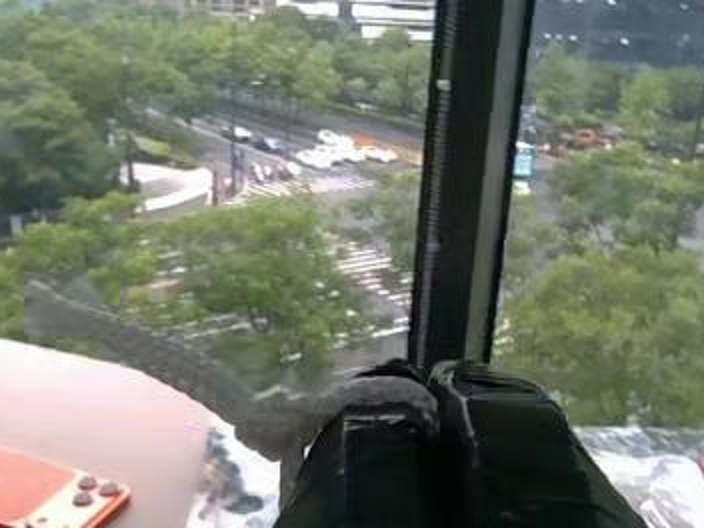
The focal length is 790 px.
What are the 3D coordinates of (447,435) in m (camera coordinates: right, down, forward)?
(0.009, 0.017, 0.080)

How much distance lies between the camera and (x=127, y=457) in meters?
0.55

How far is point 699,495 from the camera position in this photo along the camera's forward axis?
0.46m

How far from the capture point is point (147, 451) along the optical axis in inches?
21.71

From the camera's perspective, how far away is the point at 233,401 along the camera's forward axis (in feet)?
0.32

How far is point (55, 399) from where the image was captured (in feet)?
2.07

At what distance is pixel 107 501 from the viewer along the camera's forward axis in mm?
494

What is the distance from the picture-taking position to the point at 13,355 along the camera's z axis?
0.71 metres

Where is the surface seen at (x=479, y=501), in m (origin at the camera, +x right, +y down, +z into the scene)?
(0.010, 0.020, 0.066)

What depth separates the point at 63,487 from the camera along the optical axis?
0.51 meters

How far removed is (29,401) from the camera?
626 millimetres

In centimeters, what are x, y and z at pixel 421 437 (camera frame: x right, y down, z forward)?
(0.7, 1.7, 7.9)
